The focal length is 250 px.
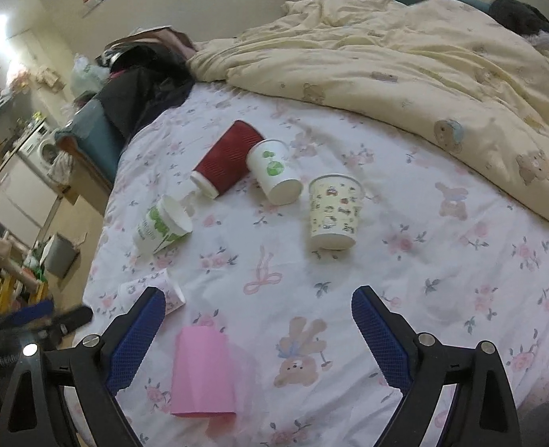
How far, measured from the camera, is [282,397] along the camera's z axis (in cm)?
19.9

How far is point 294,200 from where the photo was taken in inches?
14.25

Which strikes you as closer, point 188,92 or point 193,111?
point 193,111

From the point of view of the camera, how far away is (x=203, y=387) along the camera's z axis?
18.5 centimetres

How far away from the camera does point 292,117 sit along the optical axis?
0.489 meters

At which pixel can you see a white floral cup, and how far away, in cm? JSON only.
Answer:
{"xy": [173, 290], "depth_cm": 27.5}

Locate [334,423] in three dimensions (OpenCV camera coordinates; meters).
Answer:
(0.060, 0.186, 0.170)

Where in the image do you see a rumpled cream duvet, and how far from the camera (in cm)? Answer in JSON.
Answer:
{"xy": [428, 62], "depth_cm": 38.2}

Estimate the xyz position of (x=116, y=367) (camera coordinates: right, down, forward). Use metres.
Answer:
(-0.052, 0.049, 0.060)

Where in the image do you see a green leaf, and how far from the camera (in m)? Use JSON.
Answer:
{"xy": [273, 172], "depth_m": 0.333}

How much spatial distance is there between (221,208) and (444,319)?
1.148 feet

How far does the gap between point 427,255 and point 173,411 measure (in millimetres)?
311

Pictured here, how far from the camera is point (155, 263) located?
0.356 m

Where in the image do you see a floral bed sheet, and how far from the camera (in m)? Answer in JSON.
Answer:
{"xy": [407, 275], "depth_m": 0.245}

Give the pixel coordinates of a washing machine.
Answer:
[41, 149]

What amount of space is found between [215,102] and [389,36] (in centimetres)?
59.2

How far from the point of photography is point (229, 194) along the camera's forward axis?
408 mm

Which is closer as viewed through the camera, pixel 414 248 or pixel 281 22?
pixel 414 248

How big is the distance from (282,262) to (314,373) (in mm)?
141

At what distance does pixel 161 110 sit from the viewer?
2.450 feet

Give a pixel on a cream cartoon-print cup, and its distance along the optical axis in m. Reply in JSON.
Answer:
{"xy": [334, 211], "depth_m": 0.264}

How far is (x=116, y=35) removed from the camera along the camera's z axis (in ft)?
3.288

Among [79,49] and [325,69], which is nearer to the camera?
[325,69]
